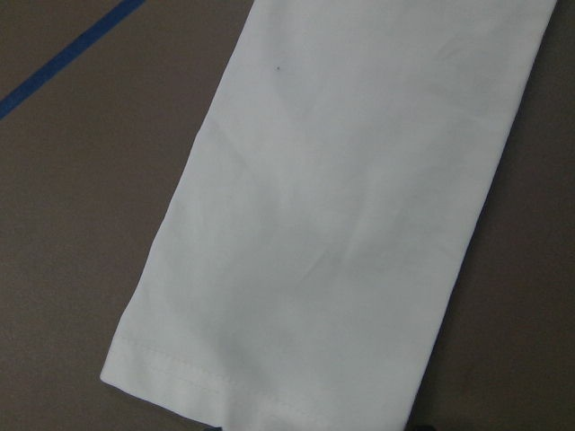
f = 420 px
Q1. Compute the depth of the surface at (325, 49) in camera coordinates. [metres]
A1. Roughly 0.192 metres.

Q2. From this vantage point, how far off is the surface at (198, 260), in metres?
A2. Roughly 0.181 metres.

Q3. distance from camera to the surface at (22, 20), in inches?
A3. Roughly 9.1 inches.

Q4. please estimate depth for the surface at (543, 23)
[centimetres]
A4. Roughly 17.7 centimetres.

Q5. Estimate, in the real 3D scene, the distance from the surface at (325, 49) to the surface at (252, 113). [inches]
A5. Roughly 1.8 inches.

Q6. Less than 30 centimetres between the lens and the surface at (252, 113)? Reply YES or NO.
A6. YES.

